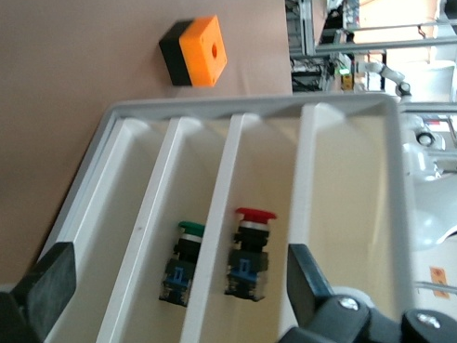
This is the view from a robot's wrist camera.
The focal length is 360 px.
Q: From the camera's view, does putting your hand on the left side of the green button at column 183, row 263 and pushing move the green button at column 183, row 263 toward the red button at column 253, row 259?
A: yes
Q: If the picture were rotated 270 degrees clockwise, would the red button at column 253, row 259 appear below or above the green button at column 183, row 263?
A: above
